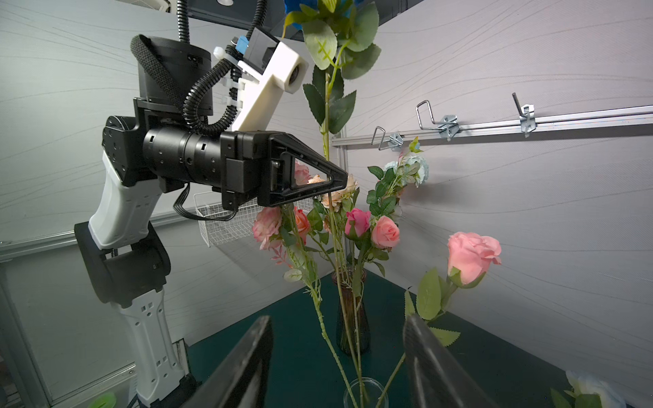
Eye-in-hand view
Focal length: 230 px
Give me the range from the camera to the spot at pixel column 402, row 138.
0.787m
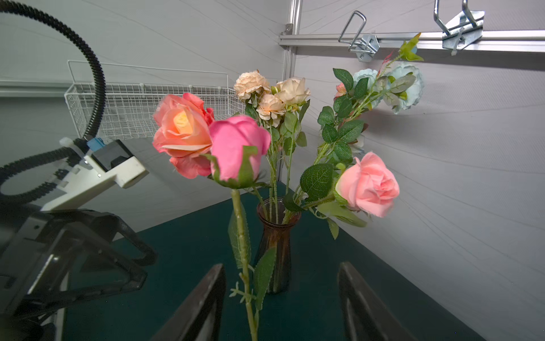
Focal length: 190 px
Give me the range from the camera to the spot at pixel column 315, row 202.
0.260m
